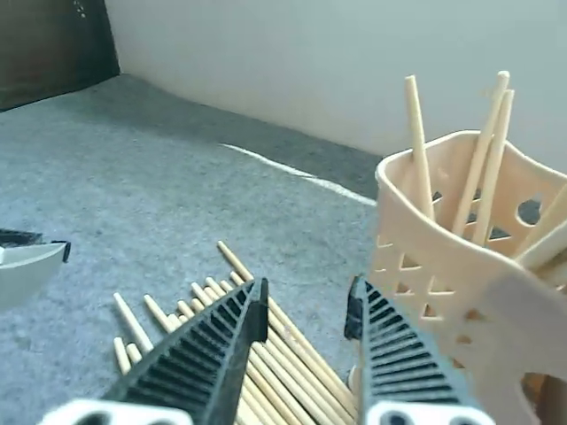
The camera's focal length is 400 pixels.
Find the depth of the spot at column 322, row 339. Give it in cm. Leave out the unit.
27.8
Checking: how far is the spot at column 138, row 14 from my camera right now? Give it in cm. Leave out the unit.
62.2
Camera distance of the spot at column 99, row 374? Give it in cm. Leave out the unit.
25.3
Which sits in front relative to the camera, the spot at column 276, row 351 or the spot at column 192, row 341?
spot at column 192, row 341
